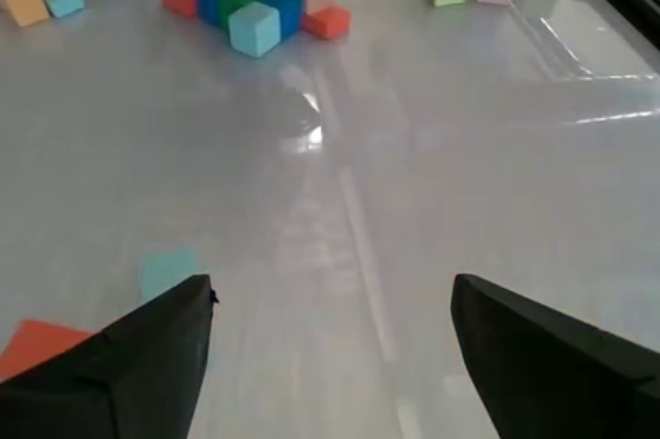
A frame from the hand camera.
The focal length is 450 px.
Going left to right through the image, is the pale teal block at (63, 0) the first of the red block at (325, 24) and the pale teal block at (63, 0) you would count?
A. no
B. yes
B.
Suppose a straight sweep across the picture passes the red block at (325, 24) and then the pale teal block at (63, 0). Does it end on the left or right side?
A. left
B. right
A.
